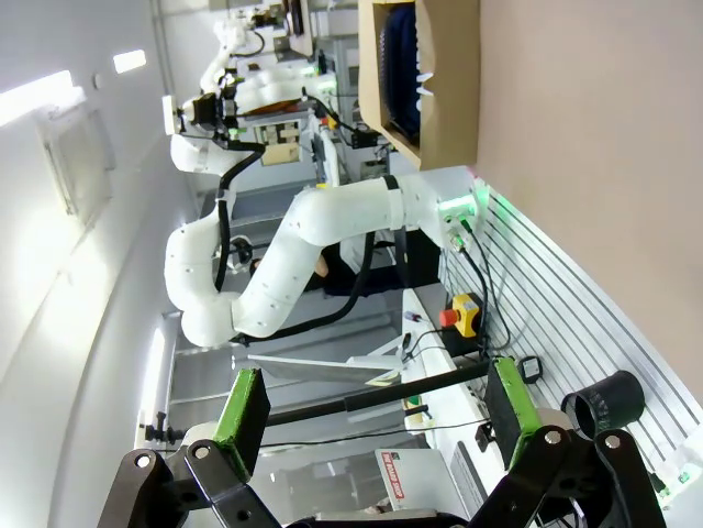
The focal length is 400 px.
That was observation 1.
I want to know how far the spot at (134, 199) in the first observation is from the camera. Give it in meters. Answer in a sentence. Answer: The camera is 3.374 meters from the spot at (134, 199) in the first observation.
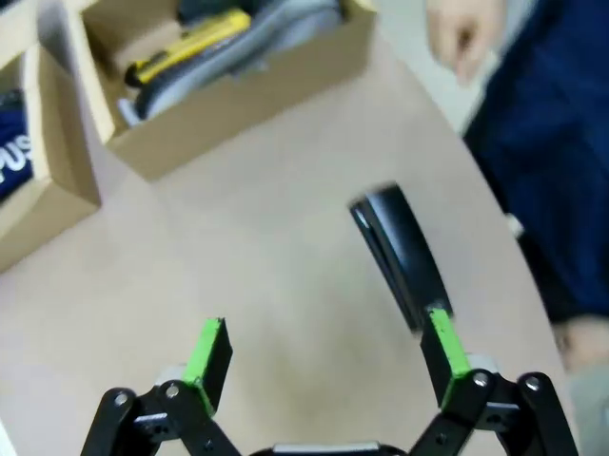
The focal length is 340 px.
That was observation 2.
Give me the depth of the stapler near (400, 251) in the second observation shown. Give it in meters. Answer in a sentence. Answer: It's 0.247 meters away.
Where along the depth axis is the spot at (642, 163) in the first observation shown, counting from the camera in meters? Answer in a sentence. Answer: I'd say 0.250 meters.
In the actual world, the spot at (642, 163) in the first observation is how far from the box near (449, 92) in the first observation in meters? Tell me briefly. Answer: About 0.274 meters apart.
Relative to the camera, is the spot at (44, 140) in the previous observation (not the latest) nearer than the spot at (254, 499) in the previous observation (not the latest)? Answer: No.
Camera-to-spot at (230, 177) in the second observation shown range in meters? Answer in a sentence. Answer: It's roughly 0.301 meters from the lens.
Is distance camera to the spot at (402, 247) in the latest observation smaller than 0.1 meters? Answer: No.
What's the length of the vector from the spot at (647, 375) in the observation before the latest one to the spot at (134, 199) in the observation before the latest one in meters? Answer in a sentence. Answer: It's about 3.930 meters.
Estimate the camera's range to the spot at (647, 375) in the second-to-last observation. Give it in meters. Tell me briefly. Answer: Maybe 0.421 meters.
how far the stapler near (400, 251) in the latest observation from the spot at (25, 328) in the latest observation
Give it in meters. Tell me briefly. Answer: 0.376 meters or so.
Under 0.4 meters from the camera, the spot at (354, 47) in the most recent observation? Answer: Yes.
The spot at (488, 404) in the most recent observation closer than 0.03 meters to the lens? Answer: No.
